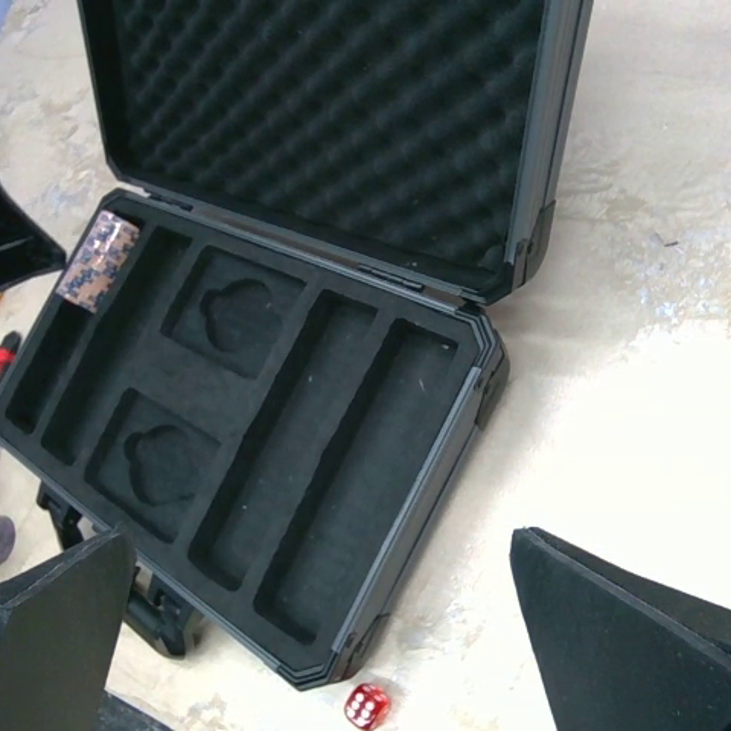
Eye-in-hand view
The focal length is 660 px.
Input: Figure out whether the case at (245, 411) lies left or right of the hand.
Output: Left
Input: Tell me the distance from the viewpoint to the case. Report lengths in m. Round it.
Output: 0.38 meters
